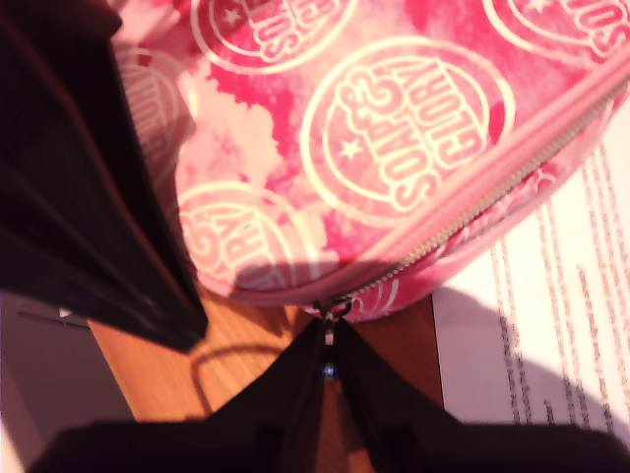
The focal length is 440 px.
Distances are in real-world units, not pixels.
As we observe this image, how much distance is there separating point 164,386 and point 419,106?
171mm

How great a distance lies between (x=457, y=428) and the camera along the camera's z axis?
0.186 feet

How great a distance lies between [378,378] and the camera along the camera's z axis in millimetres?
94

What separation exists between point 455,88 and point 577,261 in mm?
107

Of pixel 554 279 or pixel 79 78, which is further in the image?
pixel 554 279

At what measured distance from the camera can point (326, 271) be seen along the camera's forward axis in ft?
0.362

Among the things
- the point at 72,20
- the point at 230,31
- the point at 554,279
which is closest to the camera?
the point at 72,20

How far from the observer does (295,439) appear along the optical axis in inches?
3.25

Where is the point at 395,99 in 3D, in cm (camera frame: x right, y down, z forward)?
(1.9, -3.6, 11.4)

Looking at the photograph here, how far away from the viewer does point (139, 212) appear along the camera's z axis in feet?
0.375

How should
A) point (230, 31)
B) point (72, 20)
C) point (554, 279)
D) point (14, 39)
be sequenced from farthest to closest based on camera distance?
point (554, 279), point (230, 31), point (72, 20), point (14, 39)

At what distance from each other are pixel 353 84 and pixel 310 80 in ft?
0.042

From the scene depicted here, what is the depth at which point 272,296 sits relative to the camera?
113 mm

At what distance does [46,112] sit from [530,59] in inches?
4.16

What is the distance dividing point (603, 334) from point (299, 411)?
14.3cm

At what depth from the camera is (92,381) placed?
0.715 feet

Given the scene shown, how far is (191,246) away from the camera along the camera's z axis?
11.8 cm

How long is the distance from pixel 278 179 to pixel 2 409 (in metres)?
0.210

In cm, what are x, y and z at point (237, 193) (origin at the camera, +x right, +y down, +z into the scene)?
(-2.2, -1.2, 11.9)

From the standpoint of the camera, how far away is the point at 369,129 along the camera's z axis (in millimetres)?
115

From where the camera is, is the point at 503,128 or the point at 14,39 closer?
the point at 14,39

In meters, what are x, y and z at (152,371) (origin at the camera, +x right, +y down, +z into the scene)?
(-0.080, 0.063, 0.212)
